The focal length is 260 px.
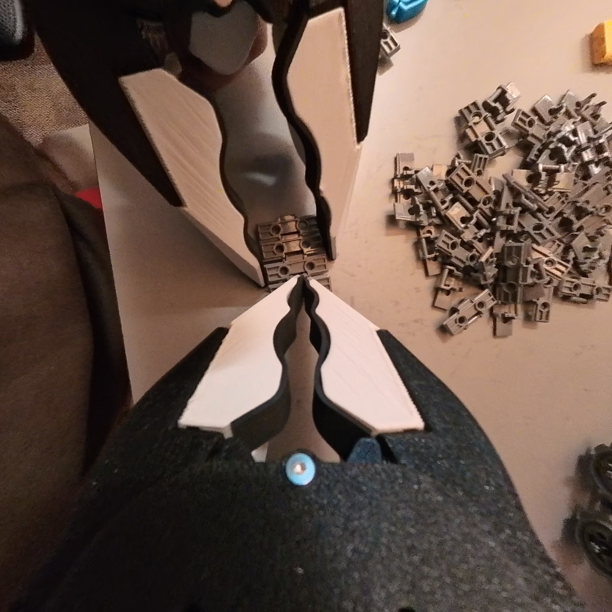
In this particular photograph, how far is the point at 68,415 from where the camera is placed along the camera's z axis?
0.467 feet

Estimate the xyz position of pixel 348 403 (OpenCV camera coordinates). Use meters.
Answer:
(0.011, 0.026, 0.069)

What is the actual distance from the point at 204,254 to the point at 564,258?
0.236 m

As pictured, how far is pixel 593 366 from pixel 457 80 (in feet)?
0.717

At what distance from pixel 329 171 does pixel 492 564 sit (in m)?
0.126

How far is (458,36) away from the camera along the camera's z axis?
0.541ft

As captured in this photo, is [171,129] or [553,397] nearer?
[171,129]

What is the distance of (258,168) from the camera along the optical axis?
0.518 ft

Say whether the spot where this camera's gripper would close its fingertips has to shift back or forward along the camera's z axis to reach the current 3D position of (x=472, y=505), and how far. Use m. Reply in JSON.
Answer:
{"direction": "back", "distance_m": 0.103}

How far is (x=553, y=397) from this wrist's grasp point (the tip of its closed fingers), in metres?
0.195

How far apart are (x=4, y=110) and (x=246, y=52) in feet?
3.975

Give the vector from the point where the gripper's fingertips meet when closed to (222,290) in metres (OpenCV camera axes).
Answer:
(-0.052, 0.005, 0.007)

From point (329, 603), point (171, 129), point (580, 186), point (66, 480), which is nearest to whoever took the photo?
point (329, 603)

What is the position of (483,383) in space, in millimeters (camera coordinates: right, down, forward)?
(122, 53, 177)

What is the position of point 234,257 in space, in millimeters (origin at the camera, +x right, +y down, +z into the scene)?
(-37, -25, 134)

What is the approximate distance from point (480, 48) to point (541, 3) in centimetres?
5.2

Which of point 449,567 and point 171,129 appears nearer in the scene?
point 449,567

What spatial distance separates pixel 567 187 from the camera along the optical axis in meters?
0.162

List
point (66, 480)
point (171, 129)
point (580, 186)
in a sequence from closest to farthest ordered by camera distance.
point (171, 129)
point (66, 480)
point (580, 186)

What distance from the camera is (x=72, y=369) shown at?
146 mm

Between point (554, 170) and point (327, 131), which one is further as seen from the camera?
point (554, 170)

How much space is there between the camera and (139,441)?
0.060 metres

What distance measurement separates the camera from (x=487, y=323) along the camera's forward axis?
0.176 m

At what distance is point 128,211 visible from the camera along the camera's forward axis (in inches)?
5.99

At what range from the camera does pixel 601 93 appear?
175mm

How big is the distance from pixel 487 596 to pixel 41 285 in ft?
0.678

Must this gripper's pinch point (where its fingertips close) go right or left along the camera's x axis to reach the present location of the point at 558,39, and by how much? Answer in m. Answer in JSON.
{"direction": "right", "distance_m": 0.168}
